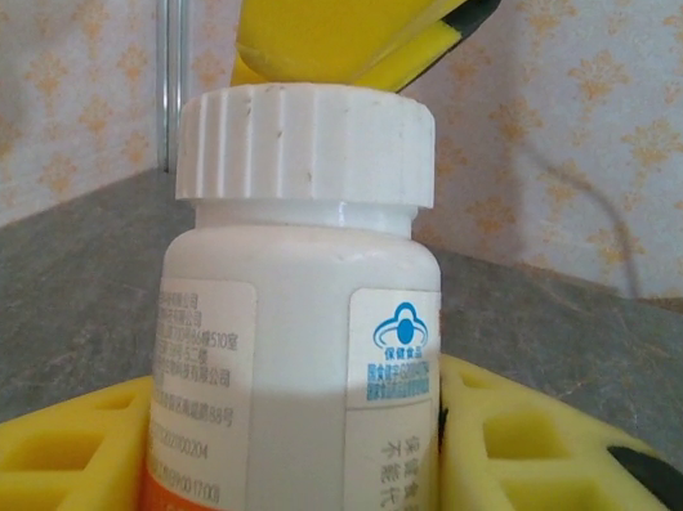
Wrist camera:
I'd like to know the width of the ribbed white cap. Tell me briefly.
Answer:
Probably around 1.5 centimeters.
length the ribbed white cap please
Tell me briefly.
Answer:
It measures roughly 3.8 centimeters.
